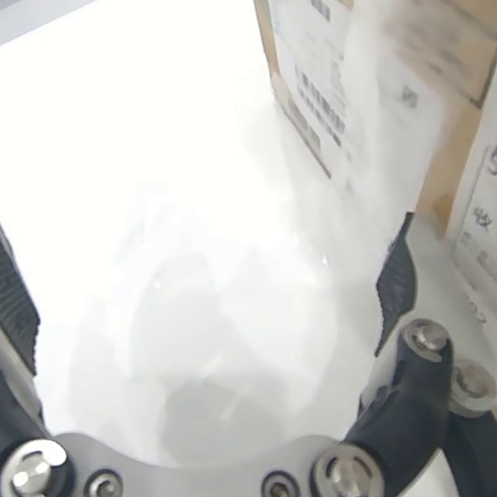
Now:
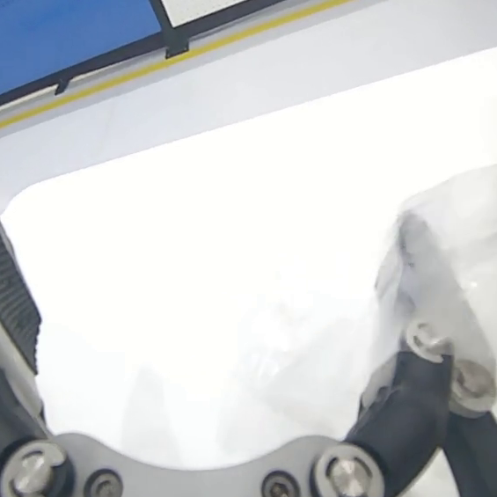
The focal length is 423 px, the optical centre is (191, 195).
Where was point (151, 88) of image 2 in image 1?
out of view
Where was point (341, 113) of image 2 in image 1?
out of view
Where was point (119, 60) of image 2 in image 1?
out of view
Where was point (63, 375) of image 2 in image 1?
out of view
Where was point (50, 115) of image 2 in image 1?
out of view
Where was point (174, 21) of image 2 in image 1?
out of view
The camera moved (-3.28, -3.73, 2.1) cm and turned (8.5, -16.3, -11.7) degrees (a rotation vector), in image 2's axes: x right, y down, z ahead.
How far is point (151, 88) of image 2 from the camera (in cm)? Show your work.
Match in image 1: out of view, so can't triangulate
Estimated depth ≈ 203.5 cm
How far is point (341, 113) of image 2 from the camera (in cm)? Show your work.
Match in image 1: out of view, so can't triangulate
Estimated depth ≈ 33.0 cm
